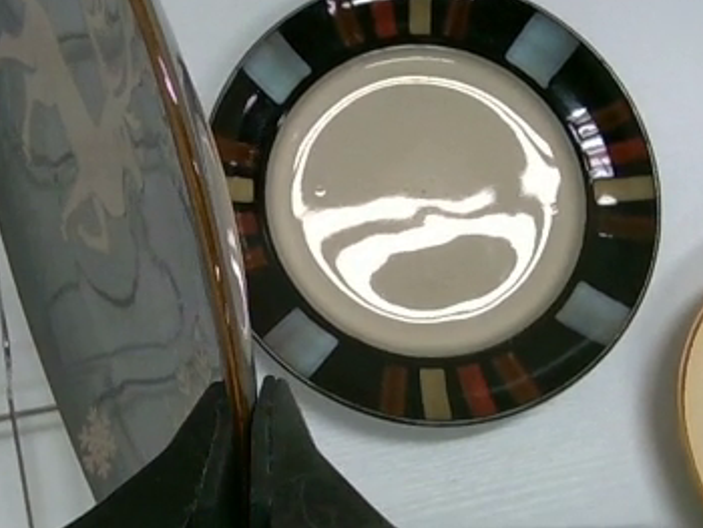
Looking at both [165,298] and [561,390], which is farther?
[561,390]

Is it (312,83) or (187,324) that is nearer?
(187,324)

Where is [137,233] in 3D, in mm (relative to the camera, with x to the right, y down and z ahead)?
(-45, -6, 163)

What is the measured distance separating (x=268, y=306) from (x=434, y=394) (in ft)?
0.284

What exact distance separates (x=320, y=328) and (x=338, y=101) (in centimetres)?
11.6

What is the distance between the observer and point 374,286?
0.386 m

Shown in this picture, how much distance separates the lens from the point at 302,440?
110mm

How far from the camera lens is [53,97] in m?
0.178

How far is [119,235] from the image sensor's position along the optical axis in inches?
6.71

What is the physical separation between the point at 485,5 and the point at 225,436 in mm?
350

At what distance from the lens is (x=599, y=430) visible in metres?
0.399

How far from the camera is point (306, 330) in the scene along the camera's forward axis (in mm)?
368

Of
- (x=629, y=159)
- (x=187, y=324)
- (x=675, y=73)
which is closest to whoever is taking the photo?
(x=187, y=324)

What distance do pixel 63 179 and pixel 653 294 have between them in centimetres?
32.3

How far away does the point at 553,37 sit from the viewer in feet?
1.364

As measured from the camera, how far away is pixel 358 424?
0.381 metres

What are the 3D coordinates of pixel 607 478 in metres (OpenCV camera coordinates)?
(0.124, 0.105, 0.394)

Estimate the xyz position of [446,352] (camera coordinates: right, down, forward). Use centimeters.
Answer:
(4.5, 4.2, 38.2)

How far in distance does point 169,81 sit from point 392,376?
0.263 meters

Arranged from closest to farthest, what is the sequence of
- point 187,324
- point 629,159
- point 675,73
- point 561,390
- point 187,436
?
point 187,436
point 187,324
point 561,390
point 629,159
point 675,73

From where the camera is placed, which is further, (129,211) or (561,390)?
(561,390)

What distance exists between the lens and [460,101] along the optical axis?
1.362 ft

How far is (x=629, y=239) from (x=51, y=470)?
0.976 feet
